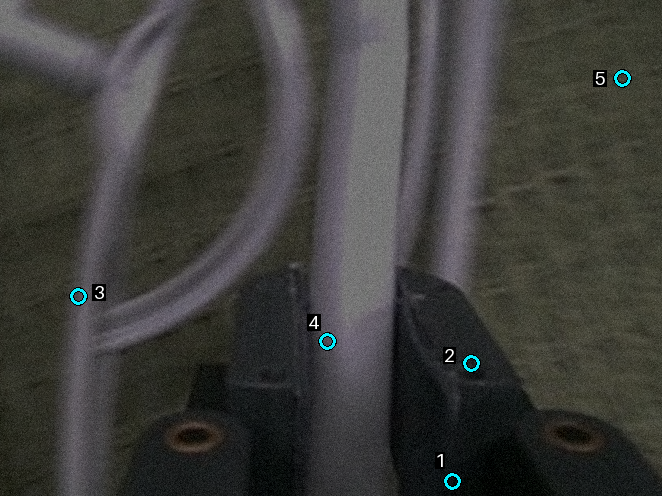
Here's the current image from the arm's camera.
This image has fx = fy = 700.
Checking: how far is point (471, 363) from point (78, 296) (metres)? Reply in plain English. Roughly 0.143 meters.
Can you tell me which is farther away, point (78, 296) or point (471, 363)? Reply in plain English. It would be point (78, 296).
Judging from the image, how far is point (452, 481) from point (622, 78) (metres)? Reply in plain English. Roughly 0.184 meters.
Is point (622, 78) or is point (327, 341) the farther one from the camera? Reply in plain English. Looks like point (622, 78).
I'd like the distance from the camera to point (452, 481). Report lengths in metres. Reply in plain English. That's 0.077 meters.
